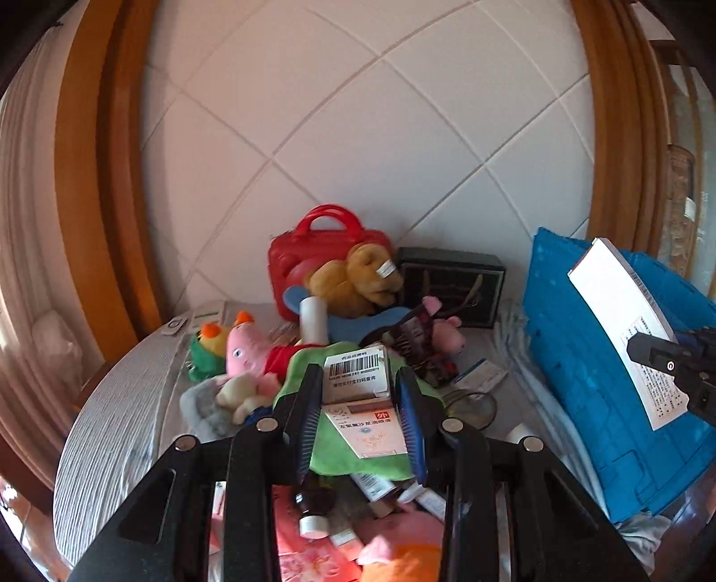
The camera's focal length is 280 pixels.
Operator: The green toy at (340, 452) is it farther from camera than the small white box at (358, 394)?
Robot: yes
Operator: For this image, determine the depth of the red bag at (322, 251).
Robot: 0.571 meters
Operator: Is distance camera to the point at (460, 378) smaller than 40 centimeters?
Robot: no
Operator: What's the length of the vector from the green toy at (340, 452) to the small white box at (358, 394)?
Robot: 0.179 meters
